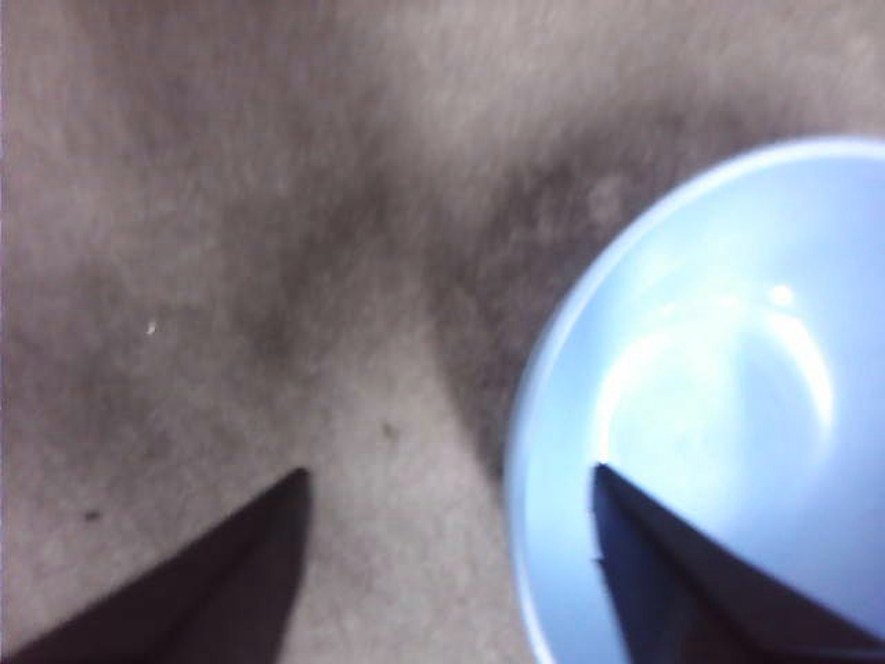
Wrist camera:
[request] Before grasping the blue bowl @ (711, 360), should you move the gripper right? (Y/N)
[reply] Y
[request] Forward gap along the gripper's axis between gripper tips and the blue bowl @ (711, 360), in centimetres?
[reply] about 4.8 centimetres
